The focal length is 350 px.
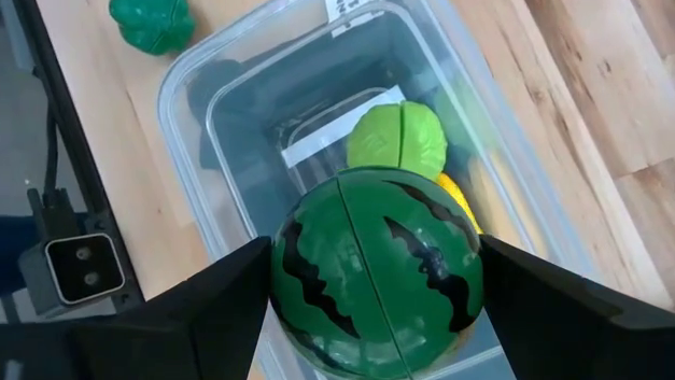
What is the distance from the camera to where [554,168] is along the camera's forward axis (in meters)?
0.189

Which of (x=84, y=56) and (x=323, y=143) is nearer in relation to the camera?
(x=323, y=143)

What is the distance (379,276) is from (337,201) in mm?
21

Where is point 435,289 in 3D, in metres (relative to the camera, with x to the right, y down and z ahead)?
(0.022, 0.022, 0.078)

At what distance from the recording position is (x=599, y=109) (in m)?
0.183

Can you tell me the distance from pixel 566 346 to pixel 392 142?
0.113 metres

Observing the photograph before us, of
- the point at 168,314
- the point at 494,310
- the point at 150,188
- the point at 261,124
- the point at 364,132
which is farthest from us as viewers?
the point at 150,188

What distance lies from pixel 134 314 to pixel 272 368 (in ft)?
0.616

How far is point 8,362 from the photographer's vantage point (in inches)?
1.44

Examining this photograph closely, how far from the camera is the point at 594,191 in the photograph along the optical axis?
0.184 m

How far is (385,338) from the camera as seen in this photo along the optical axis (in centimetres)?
7.7

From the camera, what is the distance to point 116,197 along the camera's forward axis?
263mm

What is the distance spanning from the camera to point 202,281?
0.246 ft

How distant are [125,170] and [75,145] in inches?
2.04

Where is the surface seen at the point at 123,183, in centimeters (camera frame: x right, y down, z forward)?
(-15.9, -0.5, 26.1)

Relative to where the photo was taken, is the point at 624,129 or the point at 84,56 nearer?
the point at 624,129

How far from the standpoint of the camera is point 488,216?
0.193m

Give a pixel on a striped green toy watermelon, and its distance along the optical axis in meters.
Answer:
(376, 278), 0.078 meters
